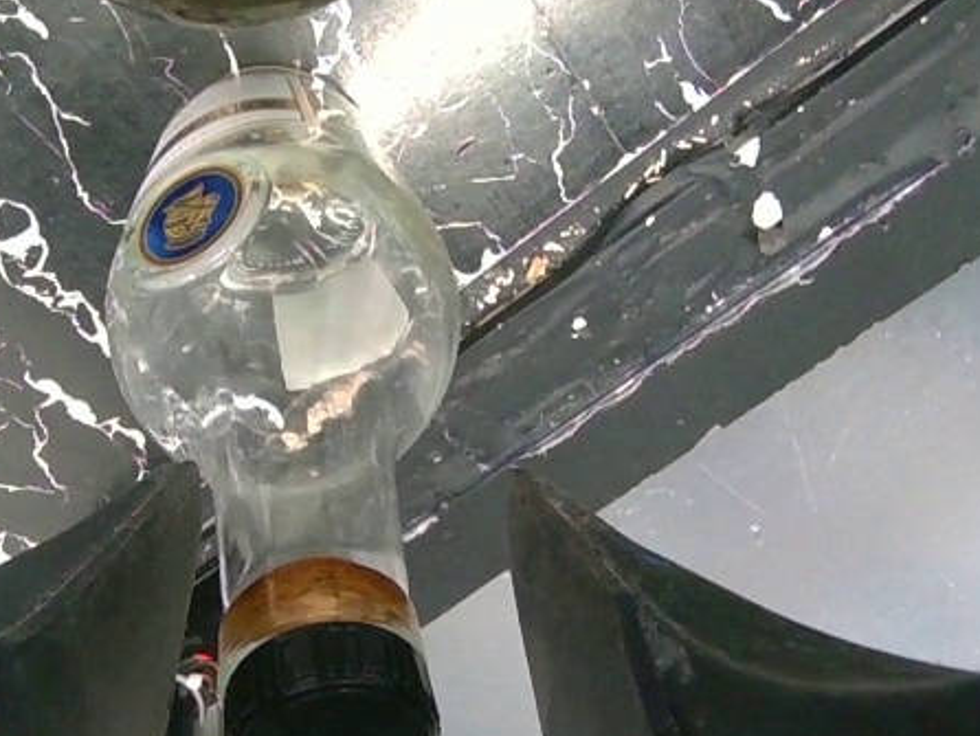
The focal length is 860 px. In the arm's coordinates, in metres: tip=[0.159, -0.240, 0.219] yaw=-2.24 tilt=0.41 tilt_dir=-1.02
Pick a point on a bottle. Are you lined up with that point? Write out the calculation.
Bottle: pixel (282, 319)
Going straight down, the gripper lands at: (350, 487)
Offset right in the picture ≈ -0.009 m
Offset up in the picture ≈ 0.018 m
Picture right, in the arm's axes = (cos(yaw), sin(yaw)) = (cos(-2.24), sin(-2.24)) = (-0.620, -0.784)
Picture up, in the arm's axes = (-sin(yaw), cos(yaw)) = (0.784, -0.620)
Move = offset right × picture right + offset up × picture up = -0.009 × (-0.620, -0.784) + 0.018 × (0.784, -0.620) = (0.020, -0.004) m
New position = tip + move = (0.159, -0.240) + (0.020, -0.004) = (0.179, -0.244) m
Distance to move = √(0.020² + (-0.004)²) = 0.02040 m
Lined up (within 0.02 m)? 0.02040 ≥ 0.02, so no
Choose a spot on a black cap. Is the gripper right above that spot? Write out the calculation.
Black cap: pixel (326, 706)
Going straight down, the gripper lands at: (350, 487)
Offset right in the picture ≈ -0.009 m
Offset up in the picture ≈ 0.002 m
Picture right, in the arm's axes = (cos(yaw), sin(yaw)) = (cos(-2.24), sin(-2.24)) = (-0.620, -0.784)
Picture up, in the arm's axes = (-sin(yaw), cos(yaw)) = (0.784, -0.620)
Move = offset right × picture right + offset up × picture up = -0.009 × (-0.620, -0.784) + 0.002 × (0.784, -0.620) = (0.007, 0.006) m
New position = tip + move = (0.159, -0.240) + (0.007, 0.006) = (0.166, -0.234) m
Distance to move = √(0.007² + 0.006²) = 0.009 m
Lined up (within 0.02 m)? 0.009 < 0.02, so yes
